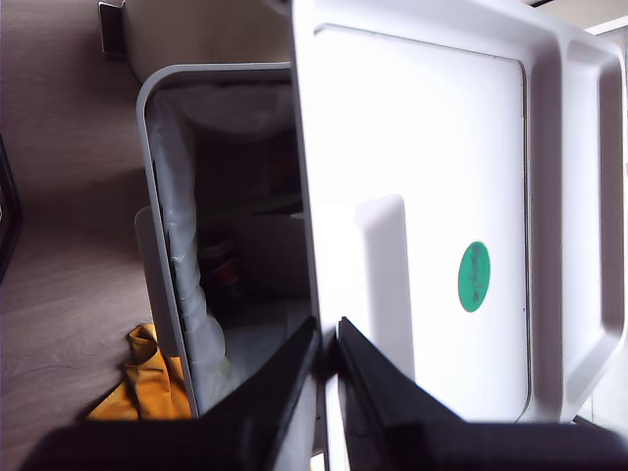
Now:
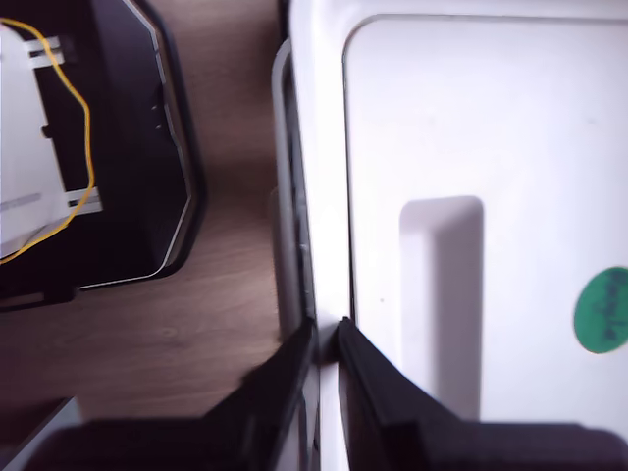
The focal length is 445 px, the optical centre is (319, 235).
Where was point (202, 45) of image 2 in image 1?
[9, 51]
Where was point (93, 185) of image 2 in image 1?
out of view
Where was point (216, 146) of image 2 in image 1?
[29, 160]
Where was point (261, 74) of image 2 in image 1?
[81, 84]
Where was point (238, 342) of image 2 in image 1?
[68, 378]
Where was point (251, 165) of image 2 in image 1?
[74, 180]
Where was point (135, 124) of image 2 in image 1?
out of view
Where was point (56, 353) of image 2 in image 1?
out of view
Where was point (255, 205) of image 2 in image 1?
[81, 223]
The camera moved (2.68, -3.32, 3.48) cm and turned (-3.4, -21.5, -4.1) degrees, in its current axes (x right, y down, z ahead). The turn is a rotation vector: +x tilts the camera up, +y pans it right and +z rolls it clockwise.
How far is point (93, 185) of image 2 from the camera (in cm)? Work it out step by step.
Same point in image 1: out of view, so can't triangulate
Estimated depth ≈ 73.5 cm
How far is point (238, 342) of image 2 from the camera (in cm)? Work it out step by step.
Same point in image 1: (68, 378)
Lens distortion: small
Corrected for the turn = (68, 378) rotated by (3.4, 21.5, 4.1) degrees = (252, 323)
Parallax in y = 323 − 342 = -19 px
Pixels from centre = 323 − 235 = 88 px
Depth = (focal length × move down − pixels from centre × move ahead) ÷ parallax = (445 × (-3.32) − 88 × 3.48) ÷ (-19) = (-1477.4 − 306.24) ÷ (-19) = -1783.64 ÷ (-19) = 93.9 cm
